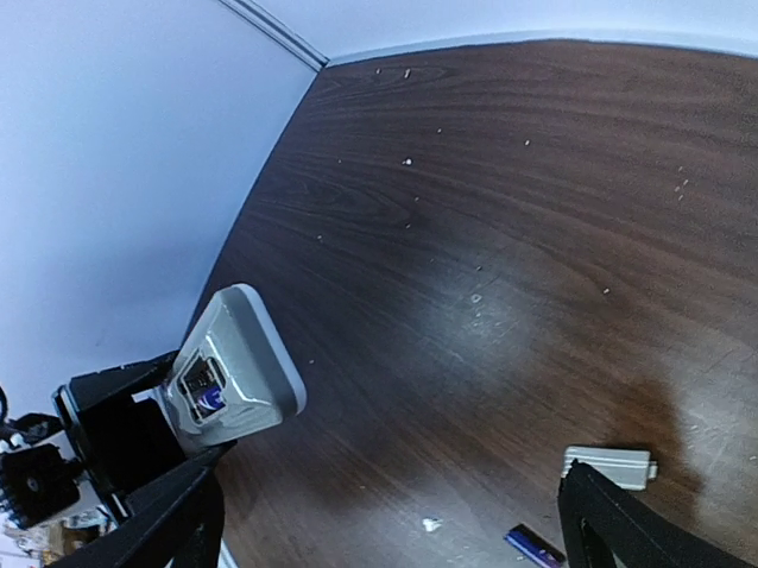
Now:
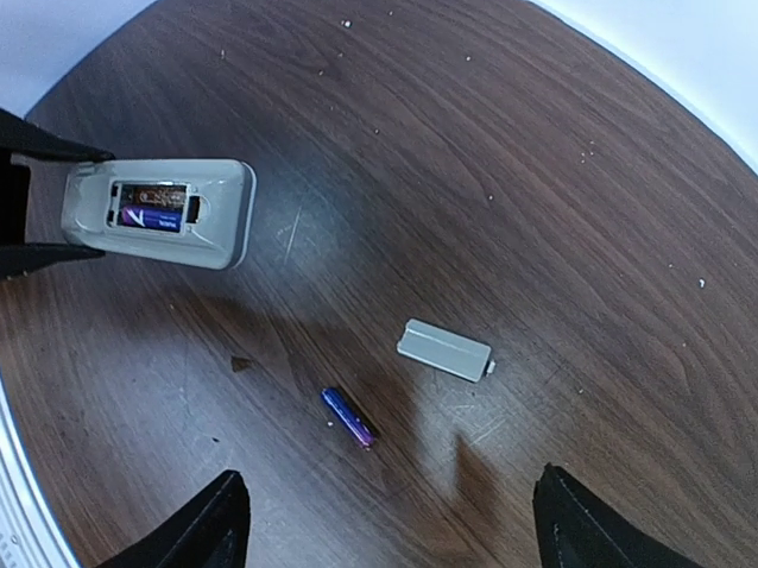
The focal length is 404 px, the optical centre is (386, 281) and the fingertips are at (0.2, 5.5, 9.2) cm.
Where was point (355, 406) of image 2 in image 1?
[538, 538]
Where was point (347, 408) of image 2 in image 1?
[531, 543]
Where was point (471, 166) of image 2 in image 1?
[577, 266]
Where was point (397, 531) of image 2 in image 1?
out of view
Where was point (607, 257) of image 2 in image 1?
[744, 297]
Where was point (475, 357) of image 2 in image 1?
[637, 466]
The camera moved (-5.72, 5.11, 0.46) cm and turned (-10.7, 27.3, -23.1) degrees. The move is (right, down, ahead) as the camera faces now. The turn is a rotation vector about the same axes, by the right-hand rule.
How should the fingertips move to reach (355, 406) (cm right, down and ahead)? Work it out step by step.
In image 1: (538, 538)
Lens distortion: too large to triangulate
Depth ≈ 24.6 cm
Right of the camera ≈ -1.9 cm
Down from the camera ≈ 7.9 cm
From the fingertips = (right, down, depth) − fingertips = (-1.9, 7.9, 24.6) − (0.2, 5.5, 9.2) = (-2.1, 2.4, 15.4) cm
Is that point where the fingertips would close? no
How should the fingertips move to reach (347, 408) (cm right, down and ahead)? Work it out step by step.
In image 1: (531, 543)
Lens distortion: too large to triangulate
Depth ≈ 23.9 cm
Right of the camera ≈ -2.4 cm
Down from the camera ≈ 7.8 cm
From the fingertips = (right, down, depth) − fingertips = (-2.4, 7.8, 23.9) − (0.2, 5.5, 9.2) = (-2.6, 2.3, 14.7) cm
Is that point where the fingertips would close? no
